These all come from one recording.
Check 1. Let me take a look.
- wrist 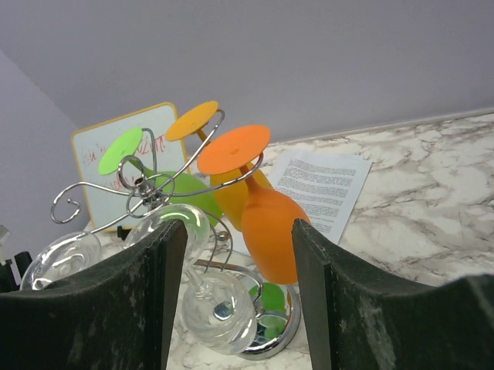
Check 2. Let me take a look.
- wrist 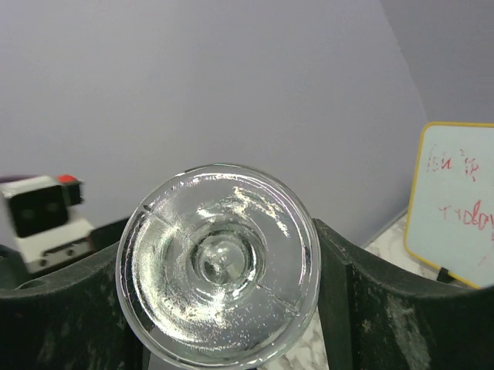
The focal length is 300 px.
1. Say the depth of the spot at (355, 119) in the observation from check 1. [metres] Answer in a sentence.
The spot at (355, 119) in the observation from check 1 appears at a camera distance of 0.741 meters.
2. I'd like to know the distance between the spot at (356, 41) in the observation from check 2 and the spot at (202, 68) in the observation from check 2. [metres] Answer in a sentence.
Measured point to point, the spot at (356, 41) in the observation from check 2 and the spot at (202, 68) in the observation from check 2 are 0.345 meters apart.
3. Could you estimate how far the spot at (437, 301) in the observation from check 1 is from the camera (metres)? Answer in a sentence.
Relative to the camera, the spot at (437, 301) in the observation from check 1 sits at a depth of 0.039 meters.
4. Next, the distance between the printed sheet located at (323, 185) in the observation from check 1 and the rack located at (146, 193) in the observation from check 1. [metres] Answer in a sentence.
Taking depth into account, the printed sheet located at (323, 185) in the observation from check 1 and the rack located at (146, 193) in the observation from check 1 are 0.446 meters apart.
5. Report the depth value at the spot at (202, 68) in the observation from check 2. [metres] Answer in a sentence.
The spot at (202, 68) in the observation from check 2 appears at a camera distance of 0.565 meters.
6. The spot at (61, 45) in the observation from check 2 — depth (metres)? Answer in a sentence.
The camera's distance to the spot at (61, 45) in the observation from check 2 comes out to 0.483 meters.
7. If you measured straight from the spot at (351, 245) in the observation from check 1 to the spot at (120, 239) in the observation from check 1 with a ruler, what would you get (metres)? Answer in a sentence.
The Euclidean distance from the spot at (351, 245) in the observation from check 1 to the spot at (120, 239) in the observation from check 1 measures 0.590 meters.
